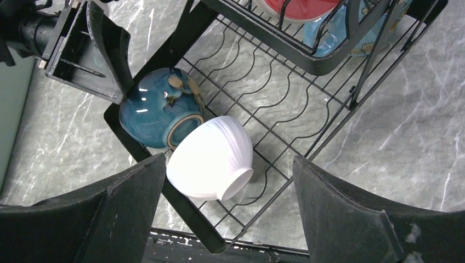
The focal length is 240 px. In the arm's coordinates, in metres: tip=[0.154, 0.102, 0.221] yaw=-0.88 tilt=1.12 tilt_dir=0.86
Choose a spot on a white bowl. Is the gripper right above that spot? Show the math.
White bowl: pixel (209, 167)
Where the gripper would land: (281, 173)
Error right in the image ≈ -0.064 m
Error up in the image ≈ 0.004 m
Image right, in the arm's axes = (cos(yaw), sin(yaw)) = (cos(-0.88), sin(-0.88)) = (0.637, -0.771)
Image up, in the arm's axes = (-sin(yaw), cos(yaw)) = (0.771, 0.637)
Move = error right × image right + error up × image up = -0.064 × (0.637, -0.771) + 0.004 × (0.771, 0.637) = (-0.038, 0.052) m
New position = tip + move = (0.154, 0.102) + (-0.038, 0.052) = (0.116, 0.154) m
Distance to move = √((-0.038)² + 0.052²) = 0.064 m
Lined up (within 0.02 m)? 0.064 ≥ 0.02, so no
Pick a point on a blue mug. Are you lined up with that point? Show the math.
Blue mug: pixel (162, 108)
Where the gripper would land: (281, 173)
Error right in the image ≈ -0.126 m
Error up in the image ≈ 0.077 m
Image right, in the arm's axes = (cos(yaw), sin(yaw)) = (cos(-0.88), sin(-0.88)) = (0.637, -0.771)
Image up, in the arm's axes = (-sin(yaw), cos(yaw)) = (0.771, 0.637)
Move = error right × image right + error up × image up = -0.126 × (0.637, -0.771) + 0.077 × (0.771, 0.637) = (-0.021, 0.146) m
New position = tip + move = (0.154, 0.102) + (-0.021, 0.146) = (0.133, 0.248) m
Distance to move = √((-0.021)² + 0.146²) = 0.148 m
Lined up (within 0.02 m)? 0.148 ≥ 0.02, so no
